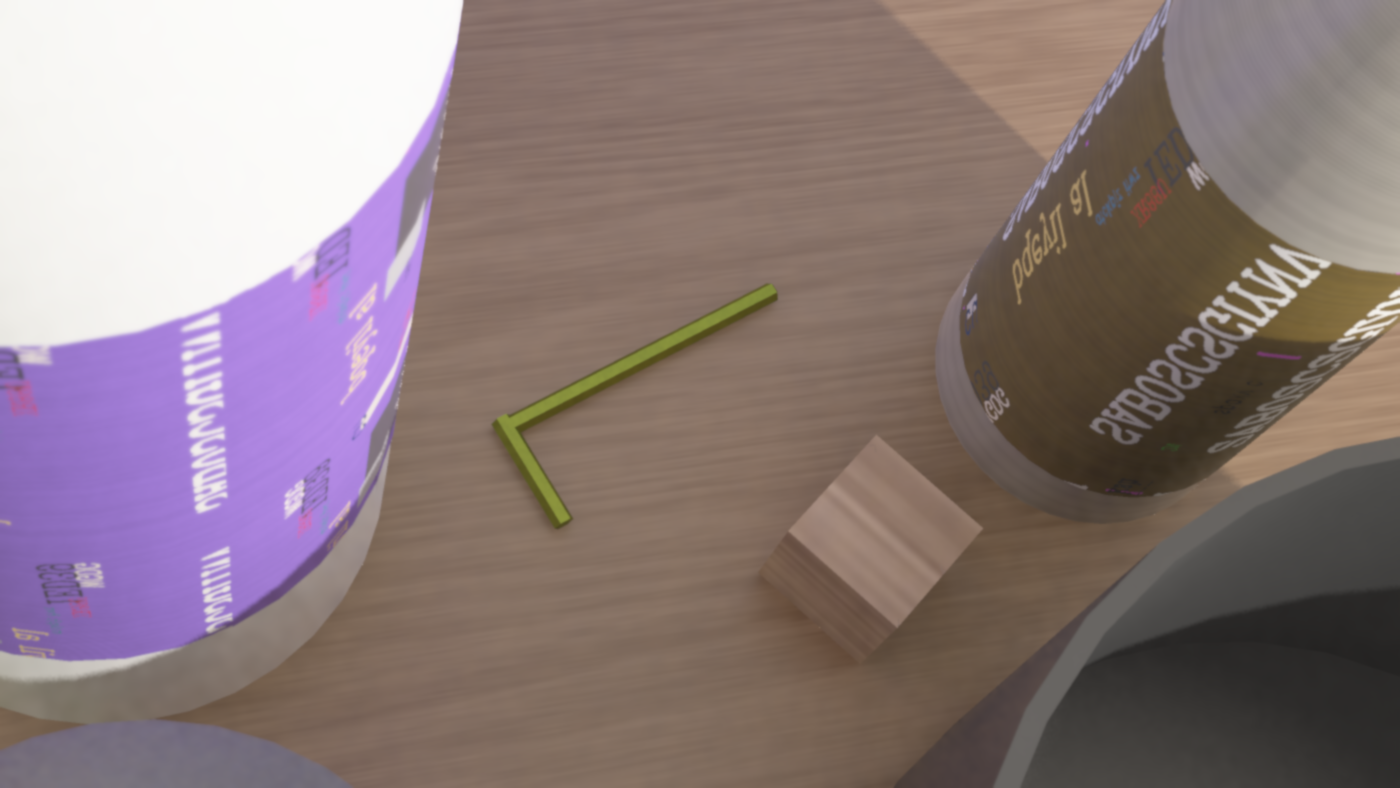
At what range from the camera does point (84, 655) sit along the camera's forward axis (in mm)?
300

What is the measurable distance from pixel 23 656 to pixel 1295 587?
0.195m

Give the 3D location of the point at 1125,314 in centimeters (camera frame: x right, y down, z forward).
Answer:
(6.3, -1.2, 32.0)

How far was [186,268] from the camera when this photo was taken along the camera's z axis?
0.193m

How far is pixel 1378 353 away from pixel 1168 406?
0.307ft

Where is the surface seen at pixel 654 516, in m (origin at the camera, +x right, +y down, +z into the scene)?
(-0.008, 0.021, 0.369)

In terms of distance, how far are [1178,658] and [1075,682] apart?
20mm

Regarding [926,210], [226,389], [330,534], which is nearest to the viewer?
[226,389]

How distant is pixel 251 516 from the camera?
0.879 feet

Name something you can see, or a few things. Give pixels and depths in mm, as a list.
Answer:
- hex key (603, 381): 373 mm

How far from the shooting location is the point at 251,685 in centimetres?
34.6

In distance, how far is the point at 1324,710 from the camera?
14.65 inches

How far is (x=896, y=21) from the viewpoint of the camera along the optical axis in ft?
1.361

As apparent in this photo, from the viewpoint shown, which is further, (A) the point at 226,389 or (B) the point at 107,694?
(B) the point at 107,694

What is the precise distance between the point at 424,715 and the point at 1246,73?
0.543ft

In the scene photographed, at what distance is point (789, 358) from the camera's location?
38.5 centimetres

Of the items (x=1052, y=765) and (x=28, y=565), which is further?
(x=1052, y=765)

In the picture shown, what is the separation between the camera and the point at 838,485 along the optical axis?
0.352 metres
